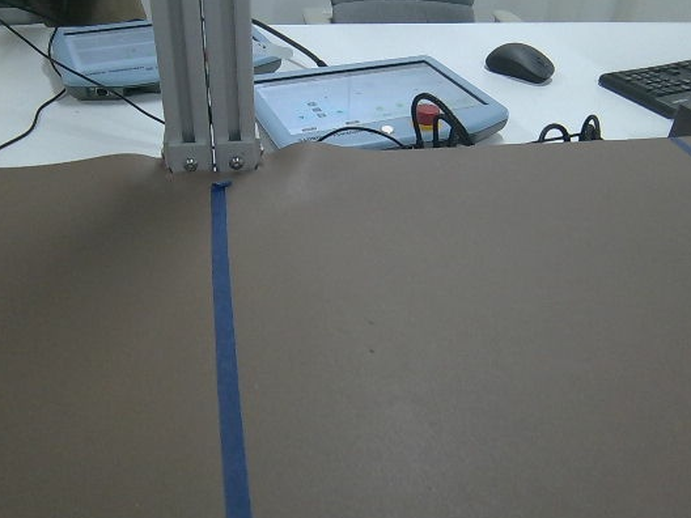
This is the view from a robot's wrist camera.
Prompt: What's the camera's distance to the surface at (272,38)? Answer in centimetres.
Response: 96 centimetres

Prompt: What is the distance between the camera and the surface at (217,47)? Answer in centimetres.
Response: 39 centimetres

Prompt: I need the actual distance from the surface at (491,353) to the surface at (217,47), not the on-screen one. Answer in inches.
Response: 10 inches

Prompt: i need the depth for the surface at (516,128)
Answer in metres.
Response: 0.76 metres

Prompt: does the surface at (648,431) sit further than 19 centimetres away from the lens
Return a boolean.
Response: true

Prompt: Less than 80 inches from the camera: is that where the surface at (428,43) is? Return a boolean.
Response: true

